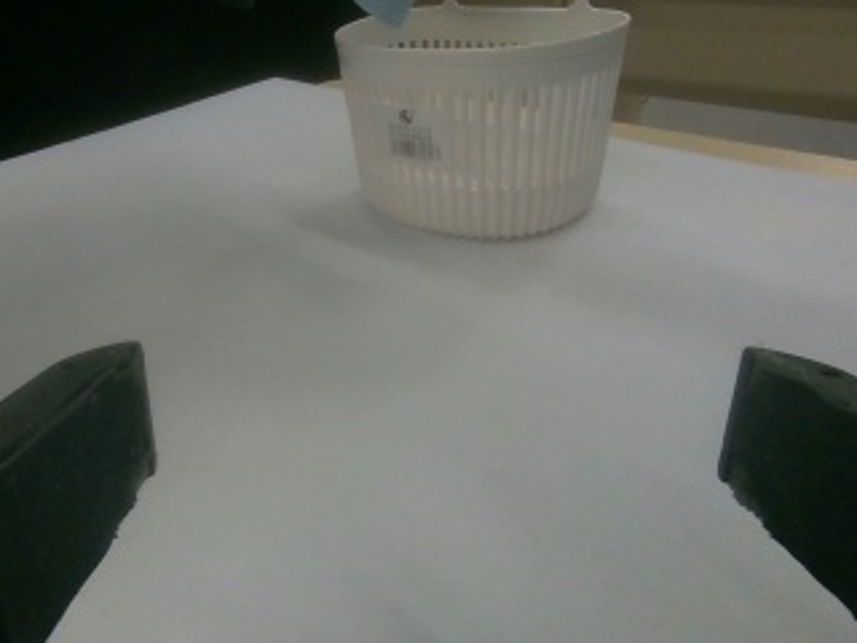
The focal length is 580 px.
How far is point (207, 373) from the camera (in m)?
0.254
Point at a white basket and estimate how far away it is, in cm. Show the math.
Pixel: (483, 121)
Edge pixels: (349, 119), (611, 119)
Apparent size = 611 - 349 = 262 px
Physical size ~ 14.4 cm
Distance = focal length * physical size / apparent size = 580 * 14.4 / 262 = 31.9 cm
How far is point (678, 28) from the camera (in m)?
1.454
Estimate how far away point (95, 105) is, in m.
0.630
